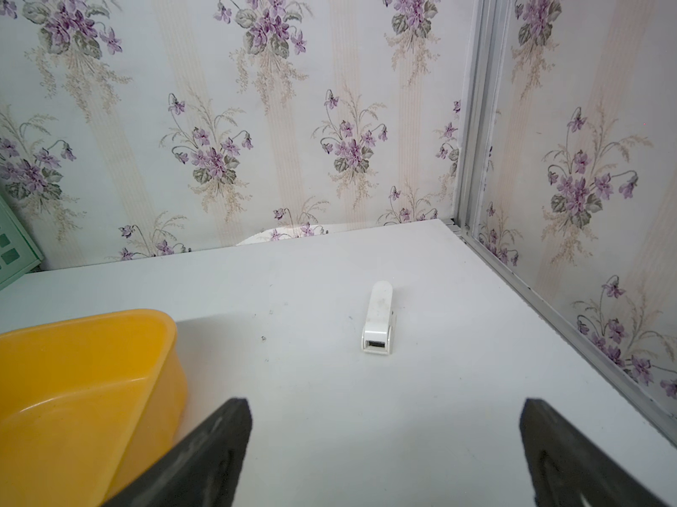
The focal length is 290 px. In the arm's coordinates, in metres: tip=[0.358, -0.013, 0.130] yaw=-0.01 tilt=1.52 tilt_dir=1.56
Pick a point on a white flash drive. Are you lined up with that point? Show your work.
White flash drive: at (379, 319)
Spot straight below the gripper: below the image
Error right in the image ≈ 0.001 m
Error up in the image ≈ 0.148 m
Image right, in the arm's axes = (cos(yaw), sin(yaw)) = (cos(-0.01), sin(-0.01)) = (1.000, -0.010)
Image up, in the arm's axes = (-sin(yaw), cos(yaw)) = (0.010, 1.000)
Move = error right × image right + error up × image up = 0.001 × (1.000, -0.010) + 0.148 × (0.010, 1.000) = (0.002, 0.148) m
Target = tip + move = (0.358, -0.013) + (0.002, 0.148) = (0.360, 0.135) m
Length of the move = √(0.002² + 0.148²) = 0.148 m
Lined up (within 0.02 m)? 0.148 ≥ 0.02, so no
